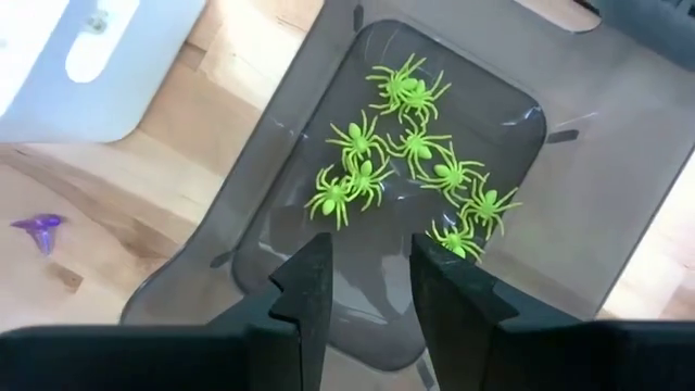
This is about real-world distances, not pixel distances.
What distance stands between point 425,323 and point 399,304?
10.5cm

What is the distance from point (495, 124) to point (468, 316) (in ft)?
0.48

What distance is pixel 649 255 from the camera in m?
0.19

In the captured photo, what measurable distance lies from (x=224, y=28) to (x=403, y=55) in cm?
10.0

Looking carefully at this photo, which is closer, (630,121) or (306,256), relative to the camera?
(306,256)

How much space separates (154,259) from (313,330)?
16.4 centimetres

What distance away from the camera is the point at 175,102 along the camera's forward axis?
0.20 metres

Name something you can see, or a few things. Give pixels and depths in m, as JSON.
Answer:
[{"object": "dark bin", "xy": [565, 206], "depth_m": 0.189}]

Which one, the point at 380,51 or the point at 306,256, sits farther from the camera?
the point at 380,51

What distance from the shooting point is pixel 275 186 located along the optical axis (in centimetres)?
19.4

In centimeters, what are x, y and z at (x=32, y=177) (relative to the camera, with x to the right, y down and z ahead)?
(-17.6, -0.9, 19.6)

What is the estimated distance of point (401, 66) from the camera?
18.8 centimetres

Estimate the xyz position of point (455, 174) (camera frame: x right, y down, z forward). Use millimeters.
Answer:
(59, -10, 188)

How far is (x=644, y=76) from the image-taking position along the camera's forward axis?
0.19 meters

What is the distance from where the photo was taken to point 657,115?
0.613 ft

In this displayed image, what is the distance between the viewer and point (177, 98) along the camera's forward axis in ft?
0.64

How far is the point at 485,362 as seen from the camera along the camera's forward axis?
0.06m
